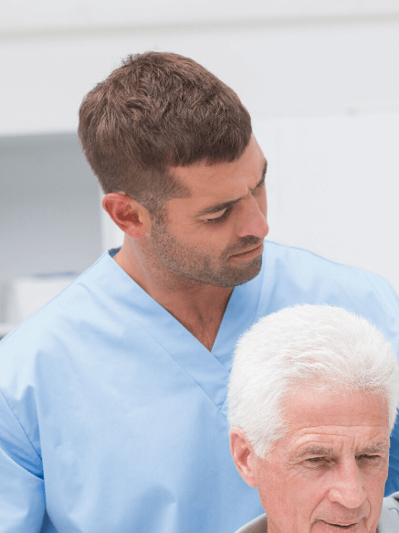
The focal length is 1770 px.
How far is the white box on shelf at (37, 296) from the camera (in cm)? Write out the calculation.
Edge pixels: (9, 320), (71, 273)
Real size: about 19.4 cm
Size in pixels = sqrt((71 - 9)^2 + (320 - 273)^2) = 78 px
Distance = focal length * real size / size in pixels = 1770 * 19.4 / 78 = 440.2 cm
